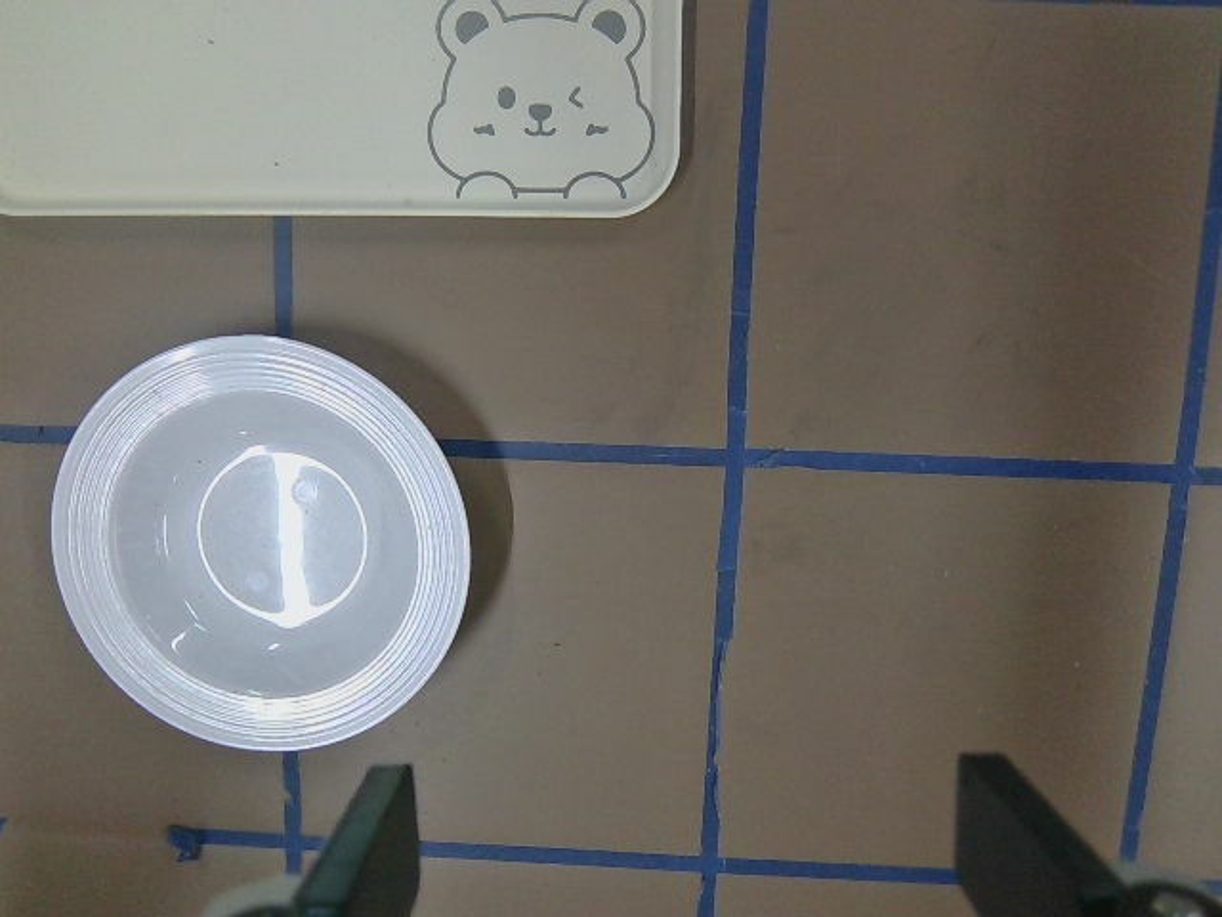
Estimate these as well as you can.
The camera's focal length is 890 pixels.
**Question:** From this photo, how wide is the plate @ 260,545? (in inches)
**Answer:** Approximately 8.7 in.

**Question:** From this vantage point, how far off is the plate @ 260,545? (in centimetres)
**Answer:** About 49.1 cm from the camera.

